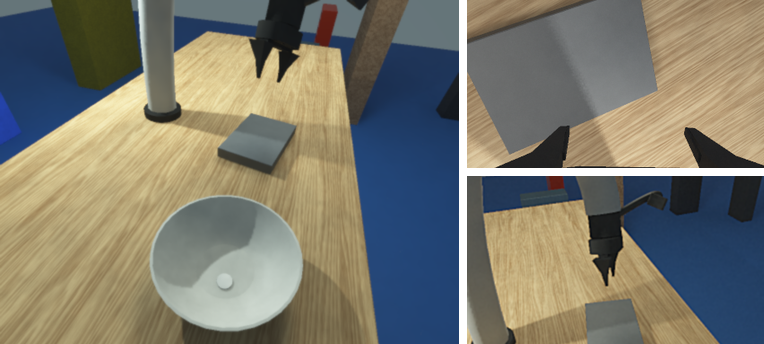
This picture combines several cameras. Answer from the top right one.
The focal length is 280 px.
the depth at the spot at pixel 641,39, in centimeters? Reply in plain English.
The spot at pixel 641,39 sits about 28.4 cm away.

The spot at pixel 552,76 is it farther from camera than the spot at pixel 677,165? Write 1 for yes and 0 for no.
0

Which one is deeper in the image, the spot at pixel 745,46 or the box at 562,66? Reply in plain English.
the spot at pixel 745,46

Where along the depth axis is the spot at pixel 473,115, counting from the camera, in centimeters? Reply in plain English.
The camera is 26.0 cm from the spot at pixel 473,115.

